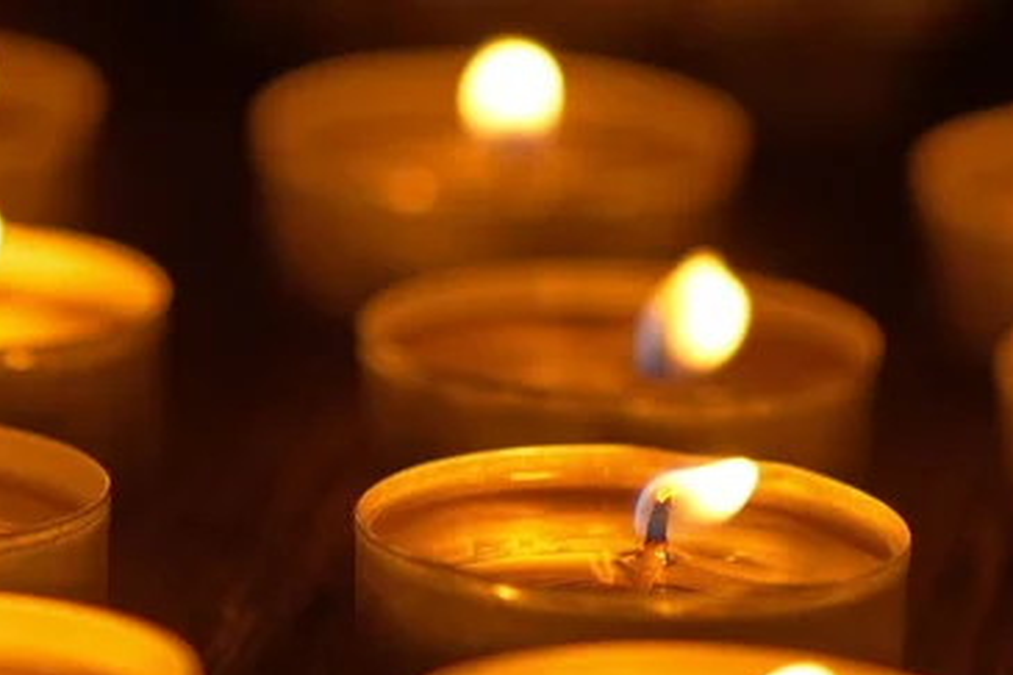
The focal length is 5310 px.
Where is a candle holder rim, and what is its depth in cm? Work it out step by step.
Pixel: (628, 601)
Edge pixels: (356, 518), (906, 551)
Apparent size = √((906 - 356)² + (551 - 518)²) = 551 px
Real size ≈ 3.8 cm
Depth = focal length × real size / apparent size = 5310 × 3.8 / 551 = 36.6 cm
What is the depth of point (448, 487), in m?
0.373
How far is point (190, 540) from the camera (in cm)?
39.8
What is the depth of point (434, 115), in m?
0.488
